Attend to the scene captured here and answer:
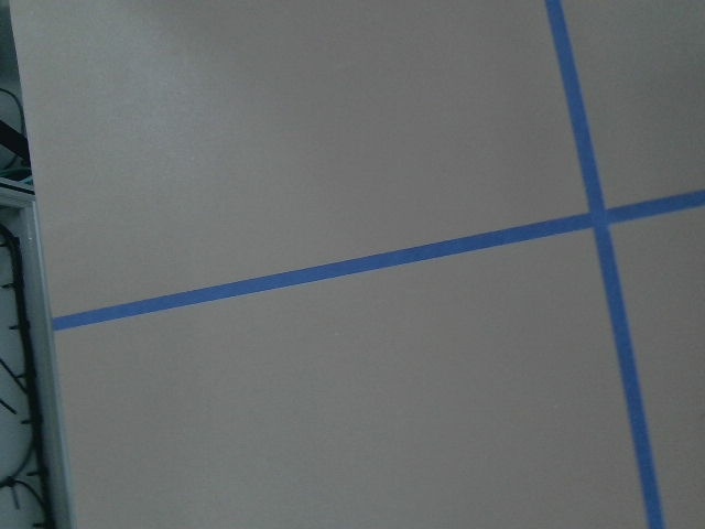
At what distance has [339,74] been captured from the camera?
372 mm

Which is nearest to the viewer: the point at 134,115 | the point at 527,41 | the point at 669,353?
the point at 669,353

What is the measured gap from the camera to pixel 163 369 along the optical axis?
0.368 meters

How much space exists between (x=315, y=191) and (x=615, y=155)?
0.207m

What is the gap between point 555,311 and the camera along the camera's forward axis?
0.344 metres

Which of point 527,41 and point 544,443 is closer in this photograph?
point 544,443

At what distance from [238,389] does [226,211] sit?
12.8cm

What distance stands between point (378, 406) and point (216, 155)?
0.702 feet

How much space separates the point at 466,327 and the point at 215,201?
20.1 centimetres

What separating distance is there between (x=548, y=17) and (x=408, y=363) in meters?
0.262

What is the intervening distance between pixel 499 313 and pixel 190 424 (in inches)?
9.05

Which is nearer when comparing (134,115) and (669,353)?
(669,353)

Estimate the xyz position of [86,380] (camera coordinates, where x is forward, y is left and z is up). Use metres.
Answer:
(0.373, 0.194, -0.083)

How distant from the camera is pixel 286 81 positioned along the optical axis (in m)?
0.375

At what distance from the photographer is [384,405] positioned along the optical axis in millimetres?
351

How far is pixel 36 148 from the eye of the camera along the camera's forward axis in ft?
1.285

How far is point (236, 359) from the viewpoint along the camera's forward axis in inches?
14.31

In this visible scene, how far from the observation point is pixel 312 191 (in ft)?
1.206

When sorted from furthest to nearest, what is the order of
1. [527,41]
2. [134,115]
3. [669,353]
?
1. [134,115]
2. [527,41]
3. [669,353]

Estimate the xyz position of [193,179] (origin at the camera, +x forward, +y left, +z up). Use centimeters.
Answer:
(37.7, 11.7, 6.5)

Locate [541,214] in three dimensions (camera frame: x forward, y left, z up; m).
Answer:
(0.350, -0.129, 0.036)

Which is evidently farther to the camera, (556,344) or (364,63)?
(364,63)

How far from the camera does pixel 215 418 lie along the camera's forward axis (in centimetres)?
36.2
